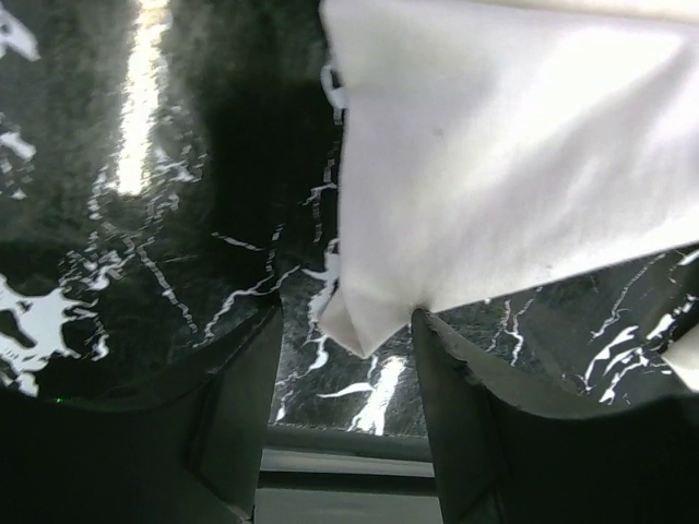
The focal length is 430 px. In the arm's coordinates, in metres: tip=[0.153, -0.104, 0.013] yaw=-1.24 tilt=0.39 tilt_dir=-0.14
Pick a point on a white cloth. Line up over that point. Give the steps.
White cloth: pixel (520, 153)
Spot straight below the gripper: (342, 311)
Error right in the image ≈ 0.050 m
Error up in the image ≈ 0.059 m
Image right, in the arm's axes = (cos(yaw), sin(yaw)) = (cos(-1.24), sin(-1.24)) = (0.325, -0.946)
Image up, in the arm's axes = (-sin(yaw), cos(yaw)) = (0.946, 0.325)
Move = error right · image right + error up · image up = 0.050 · (0.325, -0.946) + 0.059 · (0.946, 0.325) = (0.072, -0.028) m
New position = tip + move = (0.153, -0.104) + (0.072, -0.028) = (0.225, -0.132) m
Length of the move = √(0.072² + (-0.028)²) = 0.077 m
Lined up already (within 0.02 m)? 0.077 ≥ 0.02, so no
